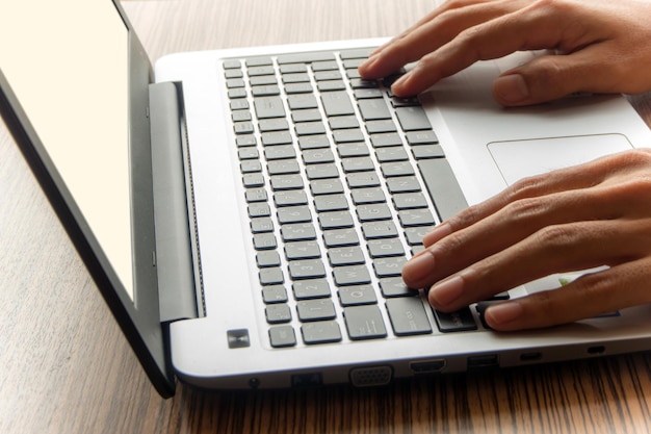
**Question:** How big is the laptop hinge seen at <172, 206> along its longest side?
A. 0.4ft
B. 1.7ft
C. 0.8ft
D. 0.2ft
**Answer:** C

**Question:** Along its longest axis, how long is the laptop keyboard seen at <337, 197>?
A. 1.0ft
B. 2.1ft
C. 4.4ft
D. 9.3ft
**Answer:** A

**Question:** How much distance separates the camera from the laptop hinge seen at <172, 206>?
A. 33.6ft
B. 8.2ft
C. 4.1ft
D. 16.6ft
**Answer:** C

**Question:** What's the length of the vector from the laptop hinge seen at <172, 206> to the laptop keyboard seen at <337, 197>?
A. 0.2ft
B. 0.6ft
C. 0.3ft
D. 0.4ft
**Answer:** B

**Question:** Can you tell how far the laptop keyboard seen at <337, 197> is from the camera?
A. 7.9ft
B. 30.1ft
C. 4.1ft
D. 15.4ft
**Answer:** C

